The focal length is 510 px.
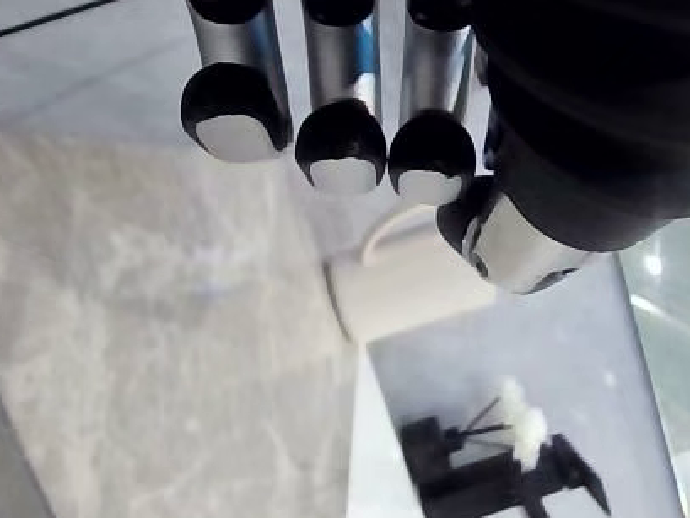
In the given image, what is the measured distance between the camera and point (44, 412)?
0.077m

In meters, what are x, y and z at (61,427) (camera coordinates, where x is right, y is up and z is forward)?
(-0.040, -0.024, 0.079)

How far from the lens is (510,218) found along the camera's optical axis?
88 millimetres

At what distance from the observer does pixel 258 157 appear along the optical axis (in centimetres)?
11.1

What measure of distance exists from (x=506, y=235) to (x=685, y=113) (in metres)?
0.046

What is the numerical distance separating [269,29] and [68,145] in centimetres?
4.5

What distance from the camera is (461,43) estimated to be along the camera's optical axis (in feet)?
0.337

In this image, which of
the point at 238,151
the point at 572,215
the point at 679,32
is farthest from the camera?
the point at 238,151

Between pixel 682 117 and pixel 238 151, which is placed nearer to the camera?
pixel 682 117

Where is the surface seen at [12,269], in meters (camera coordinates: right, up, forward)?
(-0.046, -0.001, 0.076)

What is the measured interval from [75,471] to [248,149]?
0.063 m

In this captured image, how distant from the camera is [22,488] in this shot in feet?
0.237

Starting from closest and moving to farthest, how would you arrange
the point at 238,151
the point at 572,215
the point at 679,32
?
the point at 679,32 → the point at 572,215 → the point at 238,151

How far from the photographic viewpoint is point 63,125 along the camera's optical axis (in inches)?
21.15

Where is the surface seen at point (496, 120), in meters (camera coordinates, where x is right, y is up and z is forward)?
(0.023, 0.021, 0.074)

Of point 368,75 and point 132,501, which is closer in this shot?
point 132,501

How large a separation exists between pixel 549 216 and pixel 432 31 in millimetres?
51

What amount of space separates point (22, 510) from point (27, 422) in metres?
0.011

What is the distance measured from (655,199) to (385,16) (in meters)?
0.538

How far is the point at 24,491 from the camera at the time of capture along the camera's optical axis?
7.2 centimetres

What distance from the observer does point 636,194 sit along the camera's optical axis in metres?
0.061

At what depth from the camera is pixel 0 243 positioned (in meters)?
0.075

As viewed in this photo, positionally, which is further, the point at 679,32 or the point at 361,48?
the point at 361,48
